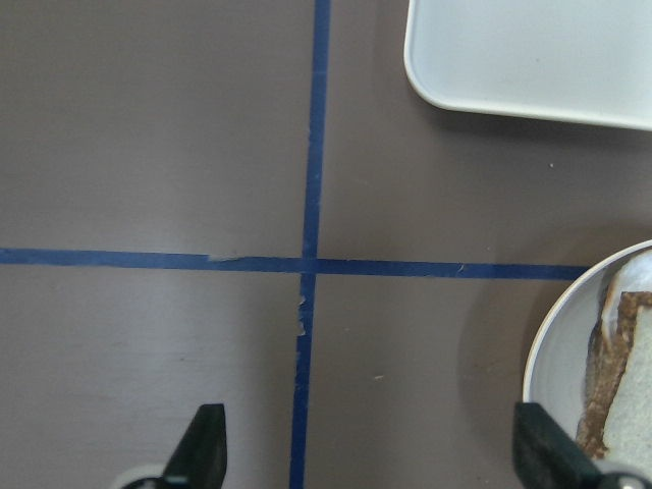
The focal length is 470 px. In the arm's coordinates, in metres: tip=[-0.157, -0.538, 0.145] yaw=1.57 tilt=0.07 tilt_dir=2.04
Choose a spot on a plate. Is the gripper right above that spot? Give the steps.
Plate: at (557, 60)
Going straight down, the gripper lands at: (334, 315)
Error right in the picture ≈ 0.143 m
Error up in the picture ≈ 0.161 m
Picture right, in the arm's axes = (cos(yaw), sin(yaw)) = (cos(1.57), sin(1.57)) = (0.001, 1.000)
Picture up, in the arm's axes = (-sin(yaw), cos(yaw)) = (-1.000, 0.001)
Move = error right × picture right + error up × picture up = 0.143 × (0.001, 1.000) + 0.161 × (-1.000, 0.001) = (-0.161, 0.143) m
Goal = tip + move = (-0.157, -0.538) + (-0.161, 0.143) = (-0.318, -0.395) m
Length of the move = √((-0.161)² + 0.143²) = 0.215 m
Lined up (within 0.02 m)? 0.215 ≥ 0.02, so no
